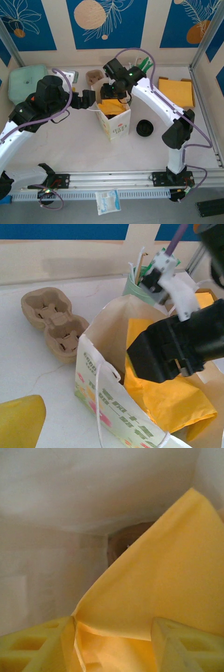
The gripper must shift which way to line up with the brown pulp cup carrier at (53, 319), left or right?
left
With 0.25 m more along my pointing direction, would I still be short of the brown pulp cup carrier at (53, 319)?
yes
